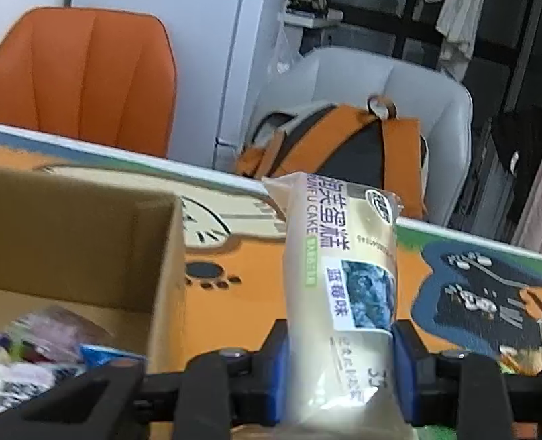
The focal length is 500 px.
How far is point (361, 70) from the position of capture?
3.408ft

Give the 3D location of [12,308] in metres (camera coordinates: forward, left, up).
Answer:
(0.327, 0.190, -0.064)

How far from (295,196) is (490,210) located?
1831 millimetres

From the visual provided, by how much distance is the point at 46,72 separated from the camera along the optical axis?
107.2cm

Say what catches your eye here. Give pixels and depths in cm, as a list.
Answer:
- cream-coloured cake packet (341,282): 15.2 cm
- open cardboard box (15,262): 33.4 cm
- printed table mat (243,262): 46.4 cm

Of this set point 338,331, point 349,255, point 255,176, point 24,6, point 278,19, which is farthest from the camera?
point 278,19

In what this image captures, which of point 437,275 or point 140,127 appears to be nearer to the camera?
point 437,275

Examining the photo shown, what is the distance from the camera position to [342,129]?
92.9 cm

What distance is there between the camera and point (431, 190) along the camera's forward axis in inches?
35.12

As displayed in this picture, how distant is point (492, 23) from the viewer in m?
2.921

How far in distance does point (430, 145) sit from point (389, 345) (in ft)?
2.772

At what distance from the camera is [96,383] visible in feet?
0.301

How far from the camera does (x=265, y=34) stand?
4.190 ft

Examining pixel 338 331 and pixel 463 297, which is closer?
pixel 338 331

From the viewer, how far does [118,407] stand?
82mm

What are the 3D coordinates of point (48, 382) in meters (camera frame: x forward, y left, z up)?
(0.227, 0.115, -0.081)

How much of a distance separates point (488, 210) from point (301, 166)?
121.9 cm

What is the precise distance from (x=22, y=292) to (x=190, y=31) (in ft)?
3.179
